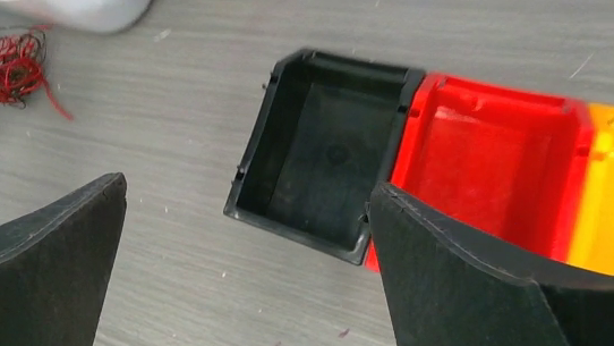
Q: Picture-wise, does getting the red plastic bin at (494, 155) to the yellow bin at (593, 244) require moving it down or up?
A: down
Q: Please say which way the red plastic bin at (494, 155) must be moved horizontally for it to be centred in this photo.
A: left
Q: Is the yellow bin at (593, 244) to the left of the parallel jaws?
A: no
